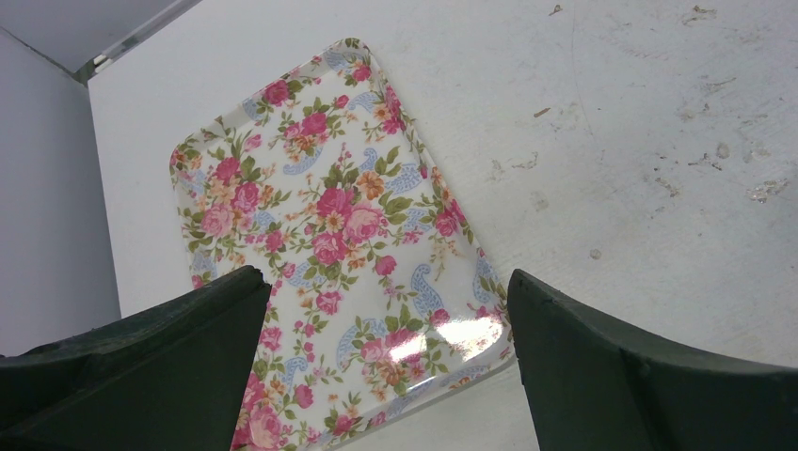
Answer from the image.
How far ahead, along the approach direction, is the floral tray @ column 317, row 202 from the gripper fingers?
0.143 meters
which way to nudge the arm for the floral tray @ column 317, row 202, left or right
Left
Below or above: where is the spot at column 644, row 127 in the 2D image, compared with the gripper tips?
Above
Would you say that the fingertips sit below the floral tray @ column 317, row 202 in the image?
Yes
